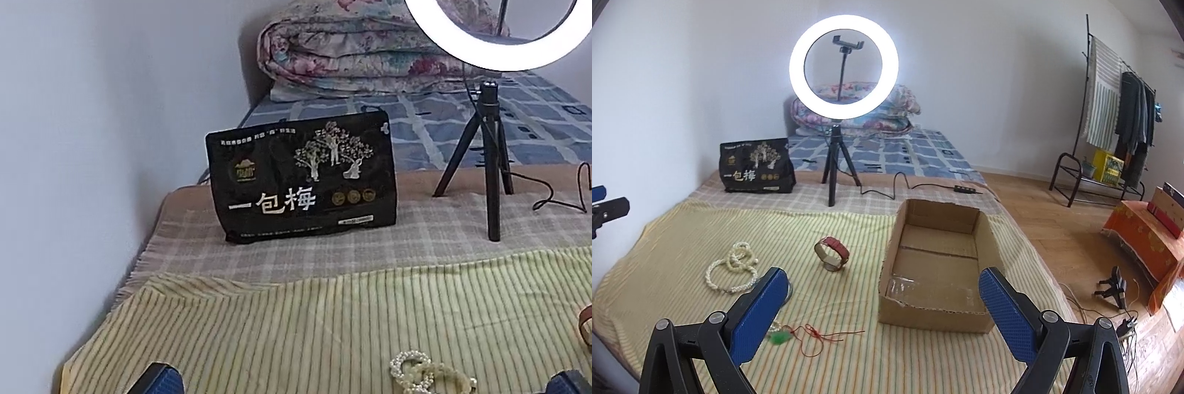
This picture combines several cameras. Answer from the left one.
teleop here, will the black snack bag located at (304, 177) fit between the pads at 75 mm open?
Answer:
No.
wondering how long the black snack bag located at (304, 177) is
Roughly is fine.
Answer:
About 236 mm.
